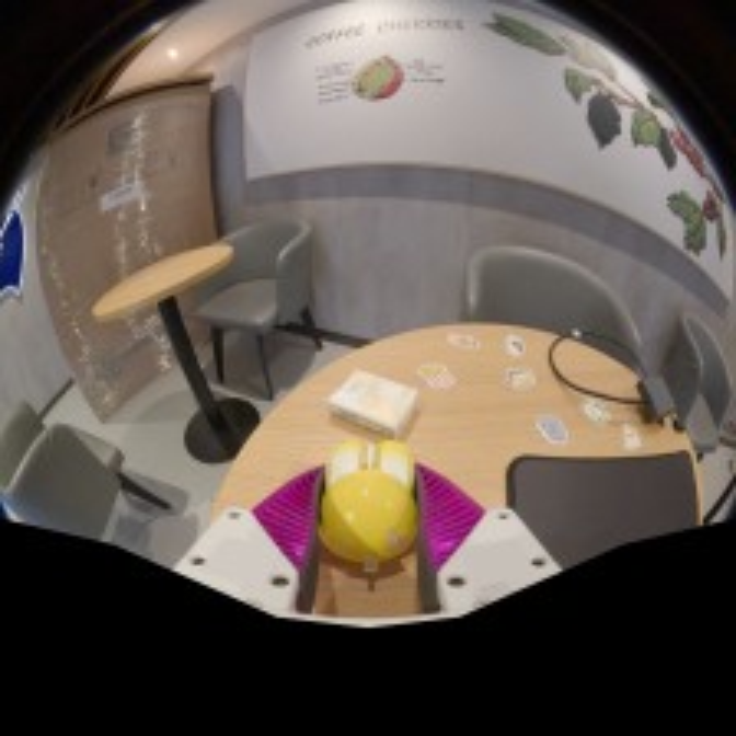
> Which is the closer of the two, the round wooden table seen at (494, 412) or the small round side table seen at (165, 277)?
The round wooden table.
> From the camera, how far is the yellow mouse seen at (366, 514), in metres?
0.116 m.
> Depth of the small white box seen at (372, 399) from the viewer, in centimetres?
24.1 cm.
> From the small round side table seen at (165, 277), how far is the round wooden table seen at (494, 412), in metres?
0.863 m.
